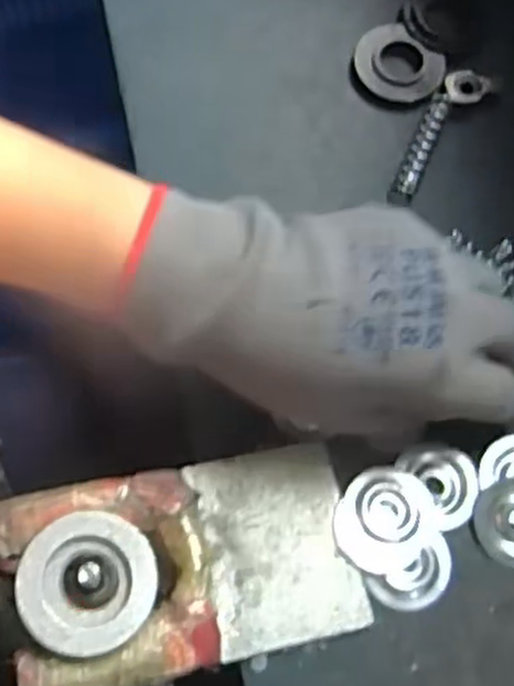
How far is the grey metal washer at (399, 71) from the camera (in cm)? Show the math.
Opposite edges: (361, 36), (437, 91)
True span: about 4.5 cm
Span in pixels = sqrt((437 - 361)^2 + (91 - 36)^2) = 94 px
Focal length: about 780 px
Depth = focal length * true span / span in pixels = 780 * 4.5 / 94 = 37.3 cm
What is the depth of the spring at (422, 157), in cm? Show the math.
Opposite edges: (444, 93), (396, 205)
True span: about 5.7 cm
Span in pixels = sqrt((444 - 396)^2 + (205 - 93)^2) = 122 px
Depth = focal length * true span / span in pixels = 780 * 5.7 / 122 = 36.4 cm
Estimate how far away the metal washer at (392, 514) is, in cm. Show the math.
Opposite edges: (384, 466), (384, 575)
True span: about 4.3 cm
Span in pixels = 575 - 466 = 109 px
Depth = focal length * true span / span in pixels = 780 * 4.3 / 109 = 30.8 cm
